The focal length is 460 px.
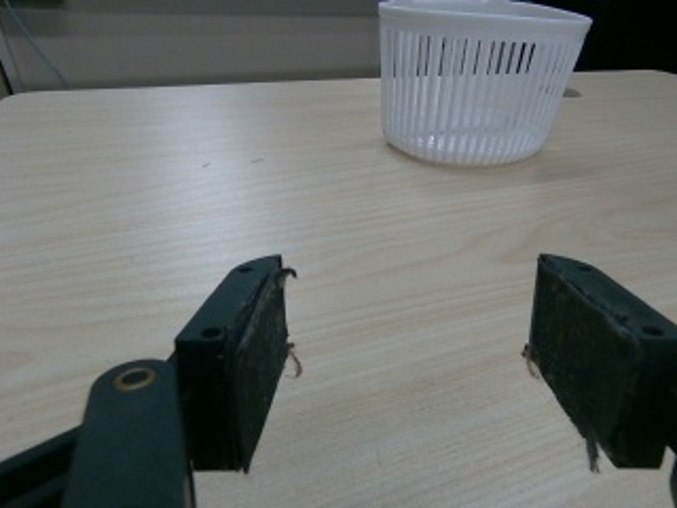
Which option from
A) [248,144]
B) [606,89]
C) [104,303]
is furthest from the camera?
[606,89]

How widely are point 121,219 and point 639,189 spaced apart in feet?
1.071

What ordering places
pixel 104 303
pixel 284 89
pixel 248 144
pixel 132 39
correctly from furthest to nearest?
pixel 132 39
pixel 284 89
pixel 248 144
pixel 104 303

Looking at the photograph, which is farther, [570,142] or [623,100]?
[623,100]

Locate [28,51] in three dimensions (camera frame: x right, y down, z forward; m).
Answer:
(-0.878, -0.576, 1.373)

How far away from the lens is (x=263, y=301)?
0.086 meters

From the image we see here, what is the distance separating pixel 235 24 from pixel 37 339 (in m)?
1.522

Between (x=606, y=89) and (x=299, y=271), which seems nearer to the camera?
(x=299, y=271)

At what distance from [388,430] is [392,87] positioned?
9.48 inches

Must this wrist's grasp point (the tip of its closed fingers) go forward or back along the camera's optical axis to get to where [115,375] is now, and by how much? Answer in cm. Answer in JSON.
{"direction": "back", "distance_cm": 4.4}

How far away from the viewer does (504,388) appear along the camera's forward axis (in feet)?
0.526

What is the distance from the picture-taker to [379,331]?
0.184m

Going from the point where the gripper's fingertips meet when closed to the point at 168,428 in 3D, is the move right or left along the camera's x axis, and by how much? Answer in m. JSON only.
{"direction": "left", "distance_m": 0.039}

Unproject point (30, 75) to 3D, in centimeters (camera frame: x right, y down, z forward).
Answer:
(-89.5, -52.3, 140.7)

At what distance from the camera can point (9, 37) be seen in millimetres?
1341

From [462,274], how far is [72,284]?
173mm

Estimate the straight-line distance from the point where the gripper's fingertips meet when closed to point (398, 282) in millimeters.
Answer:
98

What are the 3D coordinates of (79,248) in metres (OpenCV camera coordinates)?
(-0.123, -0.002, 0.228)

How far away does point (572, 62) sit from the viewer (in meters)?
0.283

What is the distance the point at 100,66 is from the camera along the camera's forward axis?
56.93 inches

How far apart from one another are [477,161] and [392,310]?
15.7 centimetres

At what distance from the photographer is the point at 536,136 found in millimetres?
309

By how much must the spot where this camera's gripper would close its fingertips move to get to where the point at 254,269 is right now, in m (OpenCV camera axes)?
(-0.035, -0.004, -0.017)

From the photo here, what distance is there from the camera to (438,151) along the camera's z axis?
306mm

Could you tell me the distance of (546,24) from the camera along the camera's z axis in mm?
258

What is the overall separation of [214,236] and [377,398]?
0.416ft

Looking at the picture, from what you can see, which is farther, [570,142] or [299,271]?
[570,142]
